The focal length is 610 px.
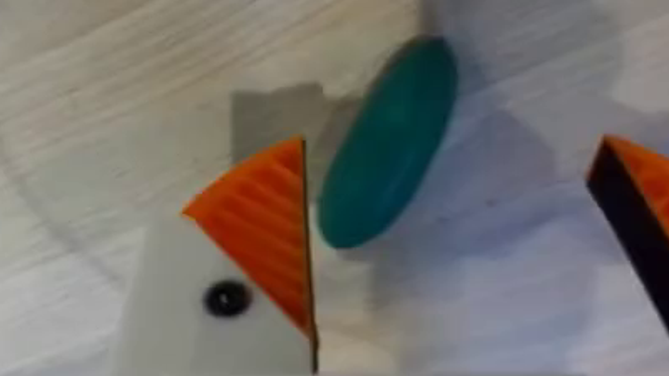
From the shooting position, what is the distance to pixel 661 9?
0.751 ft

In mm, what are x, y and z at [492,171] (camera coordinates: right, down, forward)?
(63, -7, 248)

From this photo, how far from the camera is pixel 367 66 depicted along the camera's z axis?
0.240 meters

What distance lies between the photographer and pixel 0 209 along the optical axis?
26.2cm

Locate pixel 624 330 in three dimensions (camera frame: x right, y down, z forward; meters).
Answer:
(0.121, 0.059, 0.262)

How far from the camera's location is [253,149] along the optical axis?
0.824 ft

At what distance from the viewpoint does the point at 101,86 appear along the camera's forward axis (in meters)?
0.248

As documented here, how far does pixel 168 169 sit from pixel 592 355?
0.196m

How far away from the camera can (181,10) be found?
0.782ft

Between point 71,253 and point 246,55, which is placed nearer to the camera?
point 246,55

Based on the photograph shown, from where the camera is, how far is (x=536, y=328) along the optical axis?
26.5 cm

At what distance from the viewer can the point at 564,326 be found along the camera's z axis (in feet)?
0.865

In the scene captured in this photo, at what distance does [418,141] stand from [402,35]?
4.6cm

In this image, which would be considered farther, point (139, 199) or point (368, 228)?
point (139, 199)

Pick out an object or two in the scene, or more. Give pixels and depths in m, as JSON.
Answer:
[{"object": "vegetable", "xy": [387, 144], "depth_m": 0.217}, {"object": "desk", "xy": [25, 60], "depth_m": 0.247}]

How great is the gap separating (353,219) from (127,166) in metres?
0.102

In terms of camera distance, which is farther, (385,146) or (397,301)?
(397,301)
